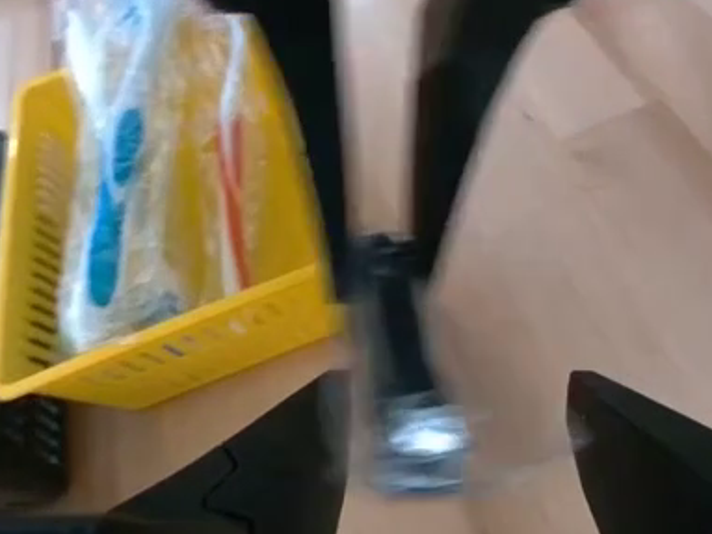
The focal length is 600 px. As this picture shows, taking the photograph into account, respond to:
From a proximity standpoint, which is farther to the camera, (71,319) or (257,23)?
(71,319)

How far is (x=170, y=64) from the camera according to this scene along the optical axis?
0.23 metres

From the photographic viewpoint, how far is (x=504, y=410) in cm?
19.2

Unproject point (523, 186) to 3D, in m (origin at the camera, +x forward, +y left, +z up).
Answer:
(0.240, -0.068, 0.032)

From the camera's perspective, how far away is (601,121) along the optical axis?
0.810ft

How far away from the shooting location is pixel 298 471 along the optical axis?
74 mm

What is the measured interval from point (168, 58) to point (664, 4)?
22.2cm

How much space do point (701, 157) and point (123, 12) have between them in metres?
0.23

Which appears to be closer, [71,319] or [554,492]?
[554,492]

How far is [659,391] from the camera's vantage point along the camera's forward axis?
18.1 cm

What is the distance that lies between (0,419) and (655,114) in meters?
0.26

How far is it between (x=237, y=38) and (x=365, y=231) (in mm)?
91

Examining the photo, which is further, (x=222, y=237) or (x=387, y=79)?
(x=387, y=79)

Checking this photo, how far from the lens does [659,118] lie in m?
0.24

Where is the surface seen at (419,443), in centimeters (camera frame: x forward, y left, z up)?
(10.3, -1.1, -3.1)

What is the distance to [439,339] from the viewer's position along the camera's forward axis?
214mm

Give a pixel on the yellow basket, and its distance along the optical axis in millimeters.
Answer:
(162, 360), 196 millimeters

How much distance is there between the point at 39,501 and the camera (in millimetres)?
215
